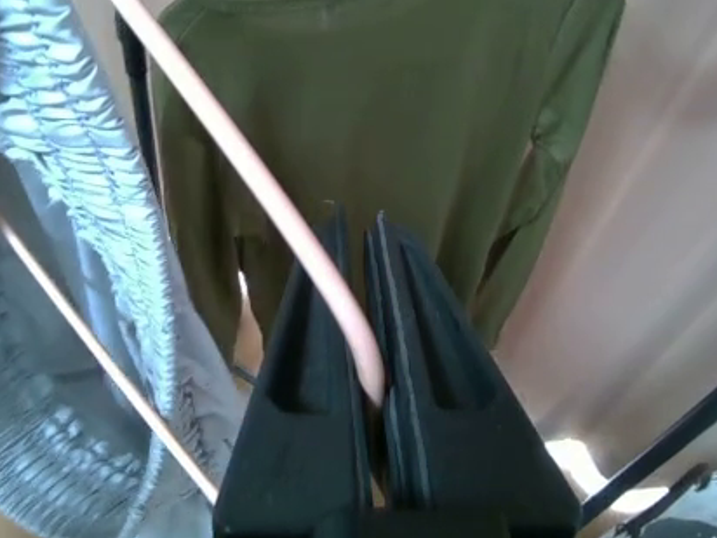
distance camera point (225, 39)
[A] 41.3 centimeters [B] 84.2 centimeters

A

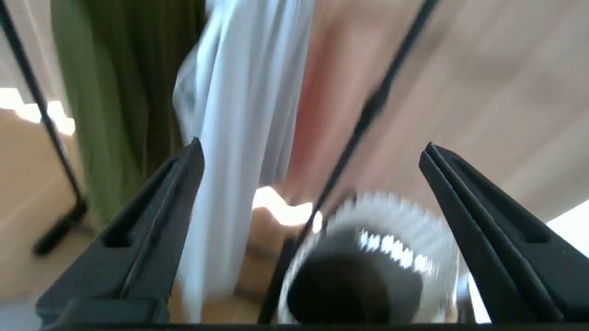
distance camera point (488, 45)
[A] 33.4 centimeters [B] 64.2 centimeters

B

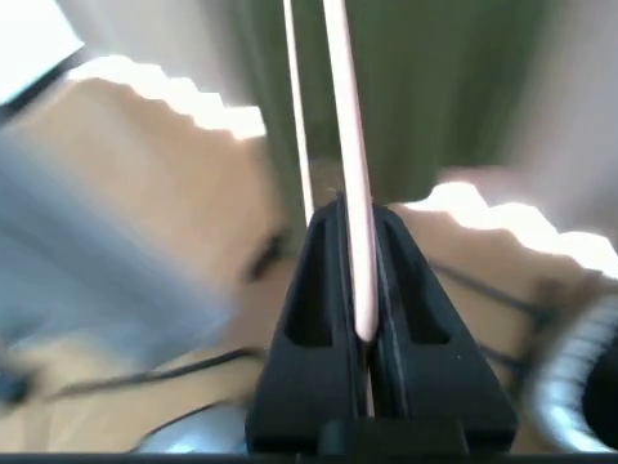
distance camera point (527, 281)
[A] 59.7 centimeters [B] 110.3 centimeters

B

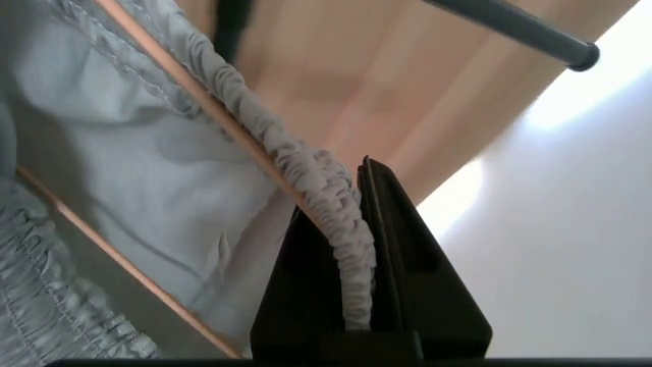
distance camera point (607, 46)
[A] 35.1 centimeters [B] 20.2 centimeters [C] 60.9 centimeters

C

